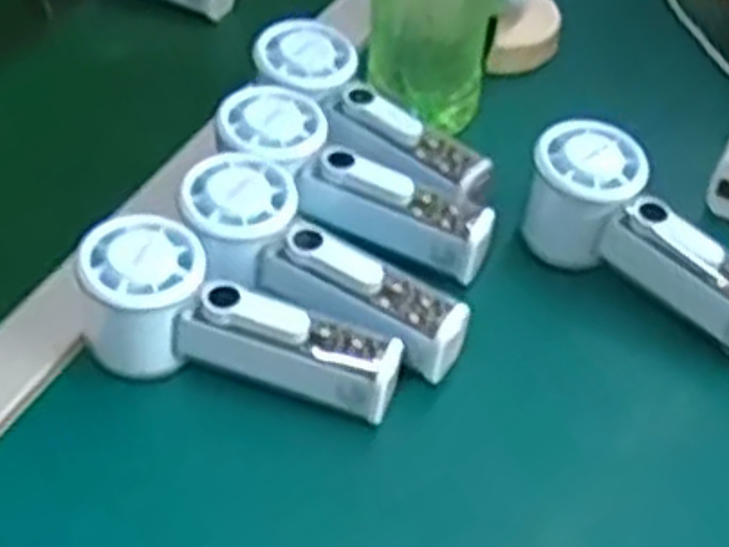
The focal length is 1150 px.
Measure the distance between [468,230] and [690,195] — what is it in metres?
0.163

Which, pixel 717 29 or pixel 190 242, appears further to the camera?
pixel 717 29

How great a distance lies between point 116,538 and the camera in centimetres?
51.3

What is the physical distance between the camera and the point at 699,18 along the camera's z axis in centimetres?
77.4

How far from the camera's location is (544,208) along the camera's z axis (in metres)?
0.597

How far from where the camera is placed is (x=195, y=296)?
0.523m

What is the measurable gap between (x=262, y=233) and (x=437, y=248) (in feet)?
0.298

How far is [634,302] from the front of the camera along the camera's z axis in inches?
23.24

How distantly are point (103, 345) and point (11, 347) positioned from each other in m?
0.045

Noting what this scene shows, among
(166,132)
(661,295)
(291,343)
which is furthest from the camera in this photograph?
(166,132)

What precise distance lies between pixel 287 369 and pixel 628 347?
178mm

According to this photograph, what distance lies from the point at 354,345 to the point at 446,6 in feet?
0.696

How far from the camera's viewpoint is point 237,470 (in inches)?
20.82

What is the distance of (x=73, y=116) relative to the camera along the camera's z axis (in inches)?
28.43

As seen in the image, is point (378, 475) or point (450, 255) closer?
point (378, 475)

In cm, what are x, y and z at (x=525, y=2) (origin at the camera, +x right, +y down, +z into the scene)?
(10.4, -17.4, 74.2)

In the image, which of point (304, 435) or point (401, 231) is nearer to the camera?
point (304, 435)

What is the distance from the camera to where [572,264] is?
60.0cm

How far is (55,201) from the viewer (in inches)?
26.98

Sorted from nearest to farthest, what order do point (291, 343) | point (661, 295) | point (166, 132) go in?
point (291, 343)
point (661, 295)
point (166, 132)

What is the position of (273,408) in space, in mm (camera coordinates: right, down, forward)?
(-42, 63, 537)

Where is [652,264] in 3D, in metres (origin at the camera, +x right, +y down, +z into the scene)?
(0.143, -0.004, 0.571)

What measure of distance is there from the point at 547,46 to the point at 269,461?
1.154ft
